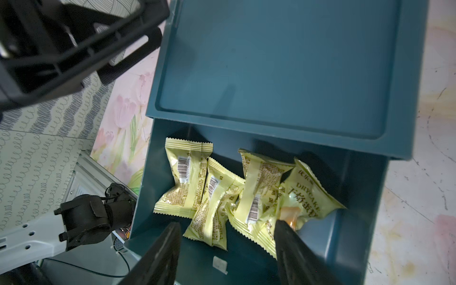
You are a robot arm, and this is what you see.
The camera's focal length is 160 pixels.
**Along the gripper's pointing direction, how far is the fingertip plane from the cookie packet at (x=187, y=153) in inches? Return JSON.**
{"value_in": 3.6}

**Gripper needs to go left or right to reach the cookie packet at (x=187, y=153)? Return JSON.**
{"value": "left"}

